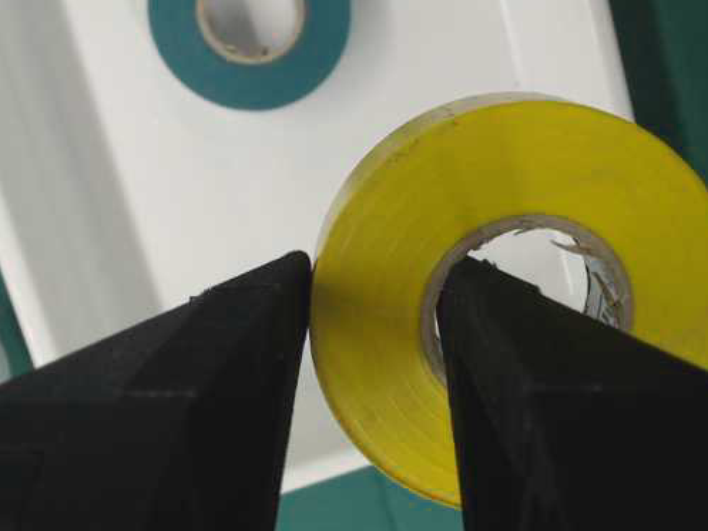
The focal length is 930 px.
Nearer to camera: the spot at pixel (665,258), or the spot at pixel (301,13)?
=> spot at pixel (665,258)
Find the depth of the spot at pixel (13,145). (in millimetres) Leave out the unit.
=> 316
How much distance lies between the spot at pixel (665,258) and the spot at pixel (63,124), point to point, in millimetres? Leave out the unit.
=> 253
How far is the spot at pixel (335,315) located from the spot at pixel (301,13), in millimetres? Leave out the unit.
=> 206
